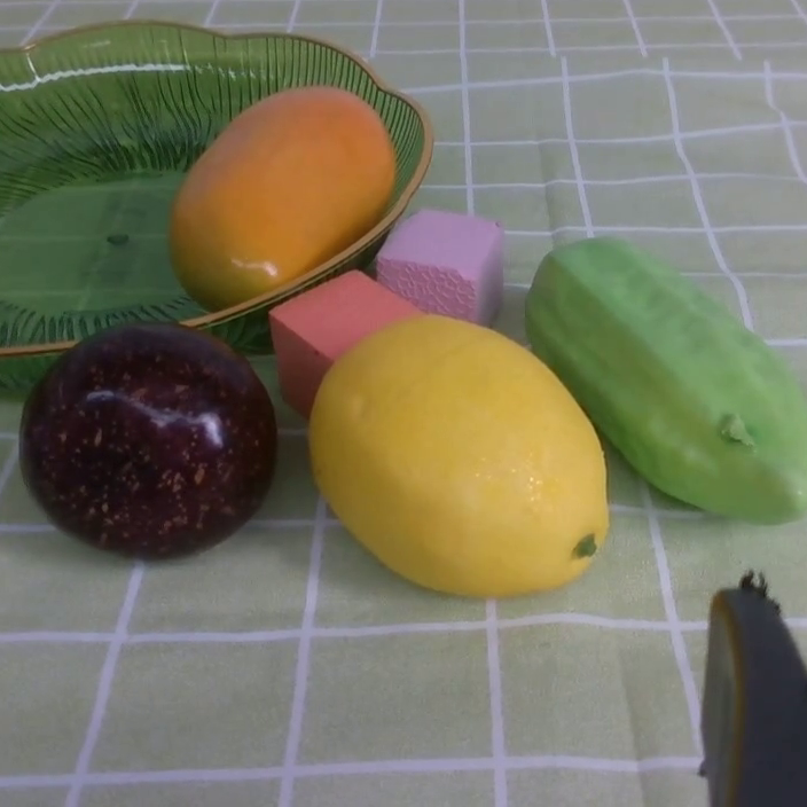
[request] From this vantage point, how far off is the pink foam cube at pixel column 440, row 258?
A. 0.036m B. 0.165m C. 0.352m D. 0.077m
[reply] C
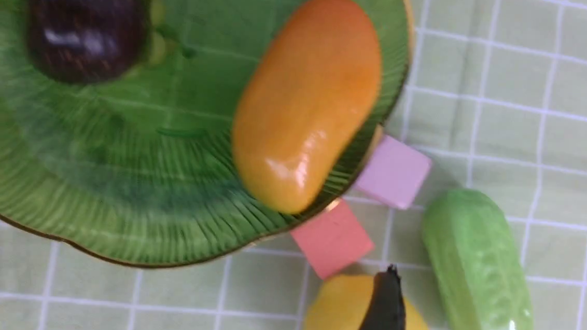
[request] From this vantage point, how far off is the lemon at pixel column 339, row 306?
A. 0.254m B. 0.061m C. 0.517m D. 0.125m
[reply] A
